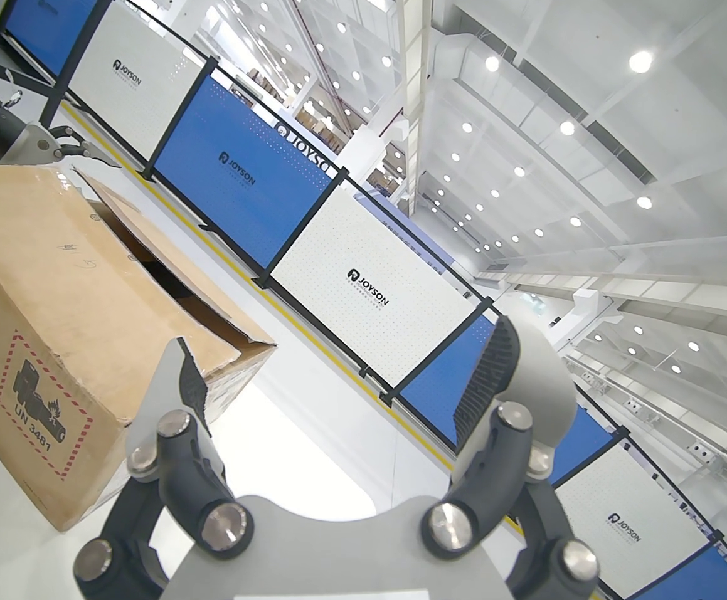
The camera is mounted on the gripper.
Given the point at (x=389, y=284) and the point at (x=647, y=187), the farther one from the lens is the point at (x=647, y=187).
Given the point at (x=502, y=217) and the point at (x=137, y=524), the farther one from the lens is the point at (x=502, y=217).
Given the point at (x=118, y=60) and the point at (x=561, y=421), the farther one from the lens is the point at (x=118, y=60).
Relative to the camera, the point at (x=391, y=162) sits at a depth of 24.3 feet.
